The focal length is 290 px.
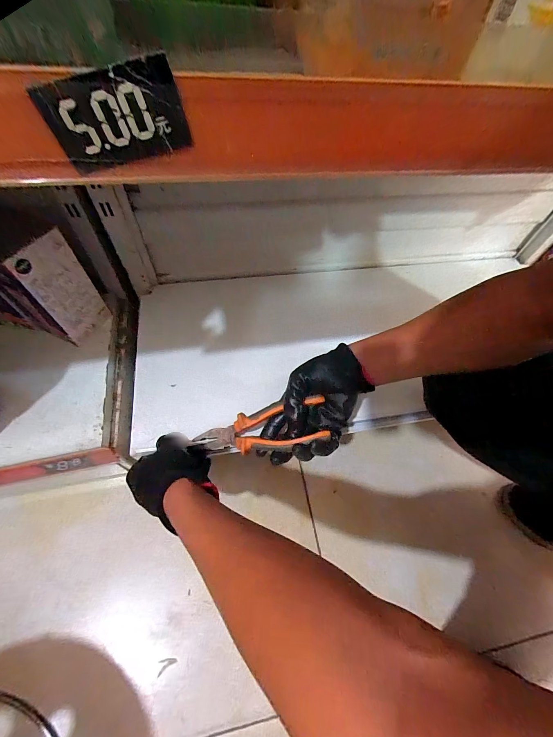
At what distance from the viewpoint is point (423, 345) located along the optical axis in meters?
0.34

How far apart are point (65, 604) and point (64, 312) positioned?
43.8 cm

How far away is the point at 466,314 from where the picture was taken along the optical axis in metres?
0.32

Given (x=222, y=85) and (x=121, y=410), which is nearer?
(x=222, y=85)

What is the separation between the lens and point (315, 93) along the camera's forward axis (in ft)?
0.45

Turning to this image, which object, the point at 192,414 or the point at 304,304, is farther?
the point at 304,304

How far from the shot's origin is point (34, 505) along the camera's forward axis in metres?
0.50

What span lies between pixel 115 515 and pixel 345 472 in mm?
418

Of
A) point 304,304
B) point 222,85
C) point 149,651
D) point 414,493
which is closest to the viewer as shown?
point 222,85

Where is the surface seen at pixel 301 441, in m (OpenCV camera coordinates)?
(0.032, 0.094, 0.374)

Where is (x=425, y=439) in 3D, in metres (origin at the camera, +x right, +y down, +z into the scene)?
(0.305, 0.146, 0.595)

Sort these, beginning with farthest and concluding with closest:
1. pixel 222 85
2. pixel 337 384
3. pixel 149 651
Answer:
pixel 149 651 > pixel 337 384 > pixel 222 85

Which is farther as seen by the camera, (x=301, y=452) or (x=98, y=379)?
(x=98, y=379)

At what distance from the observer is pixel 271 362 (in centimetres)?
51.6

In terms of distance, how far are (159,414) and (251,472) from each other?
8.09 inches

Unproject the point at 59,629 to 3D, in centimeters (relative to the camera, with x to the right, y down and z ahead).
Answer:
(-31.3, 37.6, 42.1)

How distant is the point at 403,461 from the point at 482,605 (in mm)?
239

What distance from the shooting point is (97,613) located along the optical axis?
432mm

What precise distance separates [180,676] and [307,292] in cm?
67.7

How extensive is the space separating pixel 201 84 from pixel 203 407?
0.40 meters

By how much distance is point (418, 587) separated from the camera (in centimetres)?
48.2

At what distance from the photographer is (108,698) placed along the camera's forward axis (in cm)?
38.8

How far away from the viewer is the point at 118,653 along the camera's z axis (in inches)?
16.28
